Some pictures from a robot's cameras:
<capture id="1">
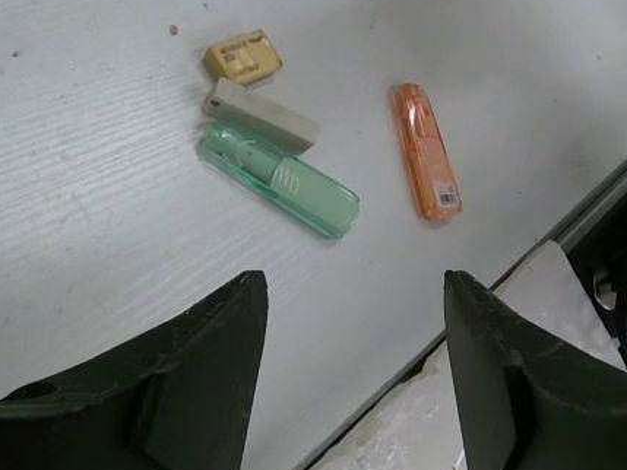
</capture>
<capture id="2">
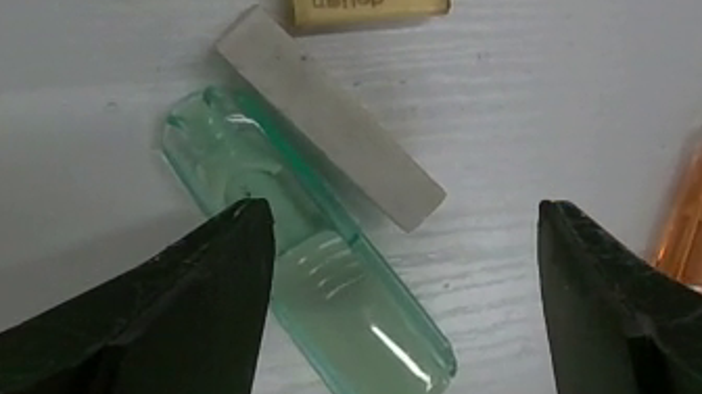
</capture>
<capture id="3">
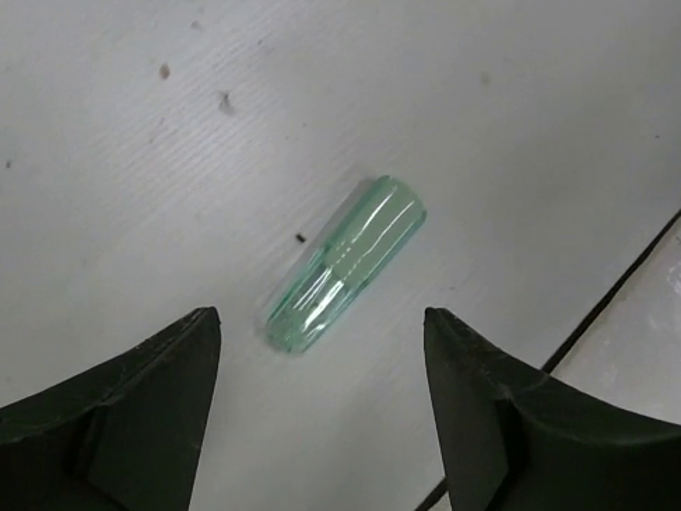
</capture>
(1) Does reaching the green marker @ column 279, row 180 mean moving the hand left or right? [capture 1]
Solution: left
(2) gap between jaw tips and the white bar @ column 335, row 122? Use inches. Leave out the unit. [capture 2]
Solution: 1.0
